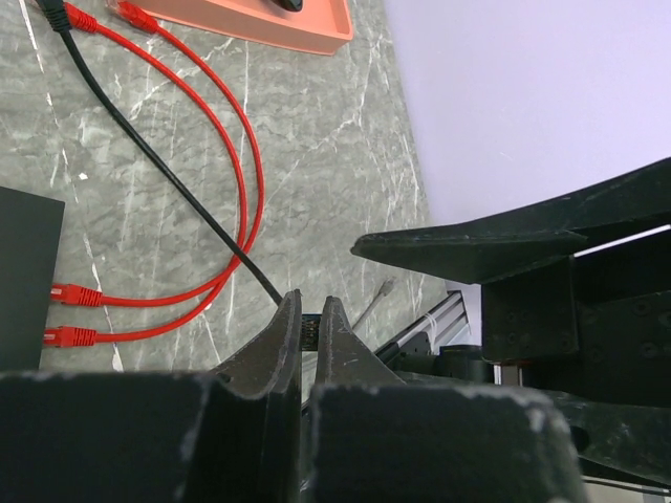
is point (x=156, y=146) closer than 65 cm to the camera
yep
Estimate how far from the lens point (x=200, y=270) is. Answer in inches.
14.4 in
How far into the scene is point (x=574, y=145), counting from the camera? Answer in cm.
64.8 cm
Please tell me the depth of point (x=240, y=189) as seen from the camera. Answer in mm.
411 mm
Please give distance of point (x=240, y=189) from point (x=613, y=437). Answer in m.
0.361 m
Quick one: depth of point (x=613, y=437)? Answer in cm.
11.9 cm
